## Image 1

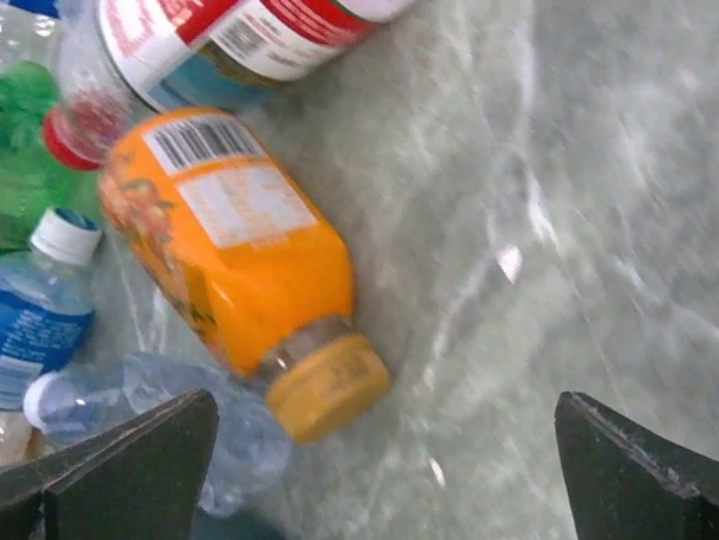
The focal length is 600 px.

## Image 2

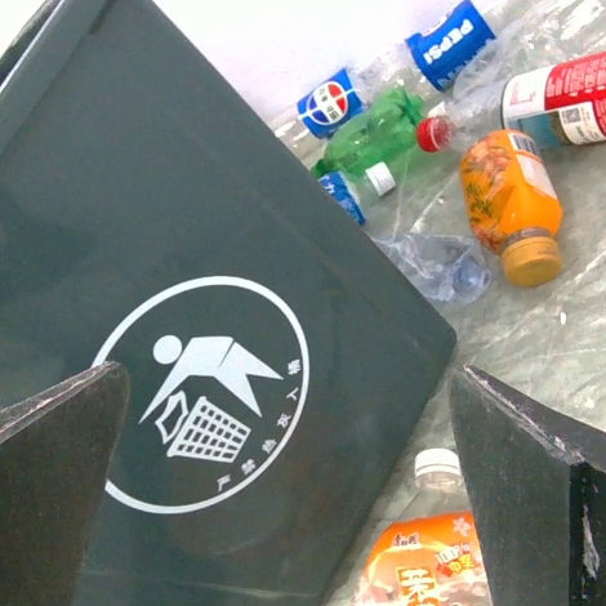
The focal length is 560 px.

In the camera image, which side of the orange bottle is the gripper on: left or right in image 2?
Left.
